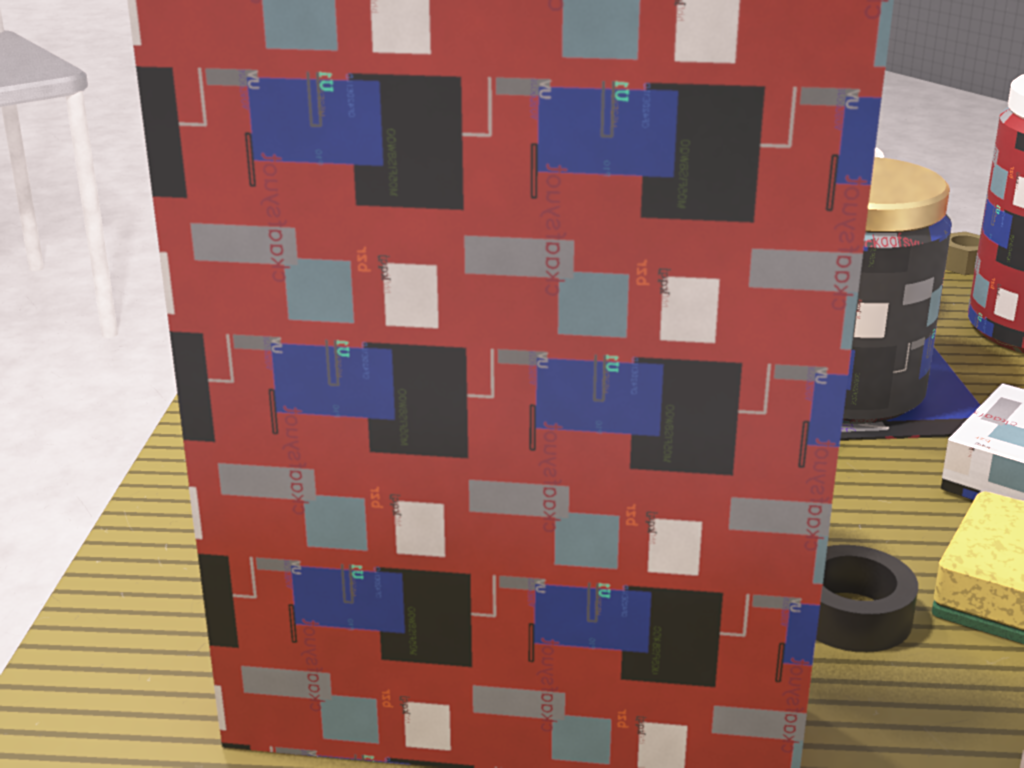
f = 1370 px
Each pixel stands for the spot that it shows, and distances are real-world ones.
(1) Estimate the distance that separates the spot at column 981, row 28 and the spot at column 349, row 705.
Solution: 3695 millimeters
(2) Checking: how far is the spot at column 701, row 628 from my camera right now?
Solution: 445 millimeters
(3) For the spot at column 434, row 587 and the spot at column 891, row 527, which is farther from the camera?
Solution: the spot at column 891, row 527
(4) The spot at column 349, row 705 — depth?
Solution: 479 millimeters
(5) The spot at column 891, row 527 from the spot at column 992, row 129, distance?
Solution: 3155 millimeters
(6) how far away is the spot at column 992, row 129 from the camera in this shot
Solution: 3511 millimeters
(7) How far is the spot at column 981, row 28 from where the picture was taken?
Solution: 3747 millimeters
